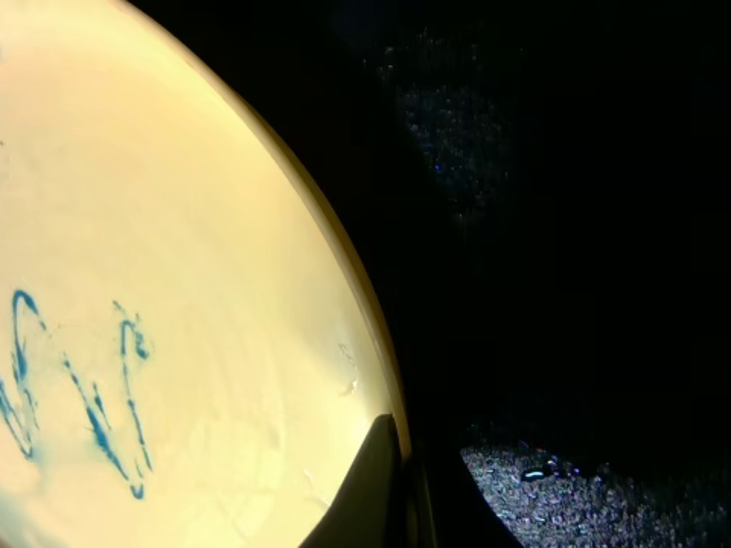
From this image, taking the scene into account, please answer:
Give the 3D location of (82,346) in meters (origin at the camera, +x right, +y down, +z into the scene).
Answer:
(-0.072, 0.018, 0.130)

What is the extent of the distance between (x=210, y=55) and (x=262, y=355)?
0.202 feet

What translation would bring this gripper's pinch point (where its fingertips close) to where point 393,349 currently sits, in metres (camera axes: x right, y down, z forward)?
(0.000, -0.019, 0.005)

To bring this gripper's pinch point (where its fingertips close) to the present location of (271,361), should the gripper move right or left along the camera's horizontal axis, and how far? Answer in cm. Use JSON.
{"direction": "left", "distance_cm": 2.6}

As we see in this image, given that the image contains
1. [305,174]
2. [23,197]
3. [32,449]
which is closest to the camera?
[305,174]

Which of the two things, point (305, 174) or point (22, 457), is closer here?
point (305, 174)

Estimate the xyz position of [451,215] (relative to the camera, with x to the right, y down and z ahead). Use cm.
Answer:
(1.6, -1.1, 9.2)

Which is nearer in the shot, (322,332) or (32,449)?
(322,332)

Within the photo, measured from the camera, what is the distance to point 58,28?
0.347 ft

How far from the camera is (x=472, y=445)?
0.10 metres

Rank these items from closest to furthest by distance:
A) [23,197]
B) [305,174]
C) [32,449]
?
[305,174] → [23,197] → [32,449]

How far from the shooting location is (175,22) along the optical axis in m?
0.10

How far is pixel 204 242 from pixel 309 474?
5.7 centimetres

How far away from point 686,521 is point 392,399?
0.201 feet

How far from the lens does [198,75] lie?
95mm

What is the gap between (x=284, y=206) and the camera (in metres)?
0.10

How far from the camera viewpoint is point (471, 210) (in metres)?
0.09

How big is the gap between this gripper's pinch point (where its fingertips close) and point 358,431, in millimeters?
13

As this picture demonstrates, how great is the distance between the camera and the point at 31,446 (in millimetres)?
153

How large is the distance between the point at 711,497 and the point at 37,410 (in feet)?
0.56

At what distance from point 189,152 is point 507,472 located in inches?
3.67

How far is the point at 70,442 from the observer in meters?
0.14

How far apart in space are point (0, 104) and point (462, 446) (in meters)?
0.13

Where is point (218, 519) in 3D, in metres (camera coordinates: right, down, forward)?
(-0.037, 0.062, 0.126)

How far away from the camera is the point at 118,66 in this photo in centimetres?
10.1

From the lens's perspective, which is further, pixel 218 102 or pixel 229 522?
pixel 229 522

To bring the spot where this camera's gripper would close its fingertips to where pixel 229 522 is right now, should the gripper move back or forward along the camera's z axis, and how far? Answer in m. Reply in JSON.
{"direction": "forward", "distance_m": 0.030}
